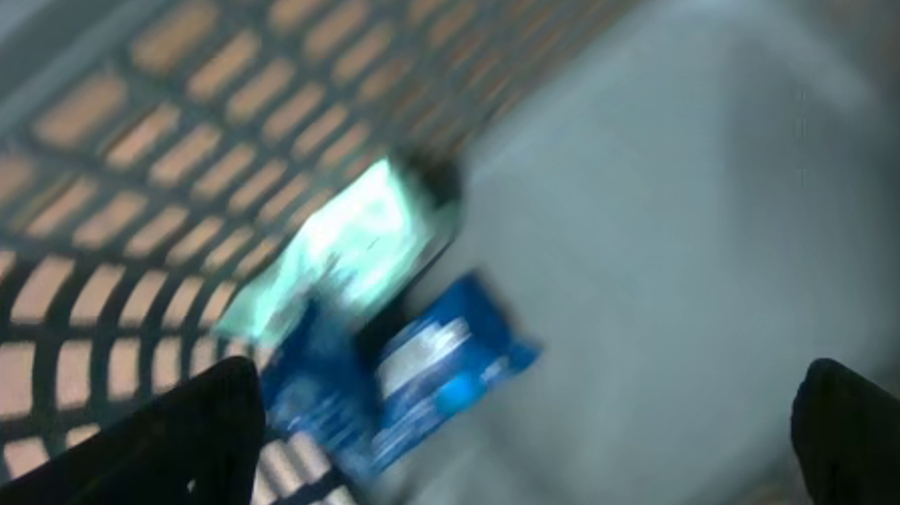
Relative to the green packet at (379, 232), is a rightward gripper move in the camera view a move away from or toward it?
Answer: away from
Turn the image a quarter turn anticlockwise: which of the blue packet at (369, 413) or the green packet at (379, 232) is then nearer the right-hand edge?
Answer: the blue packet
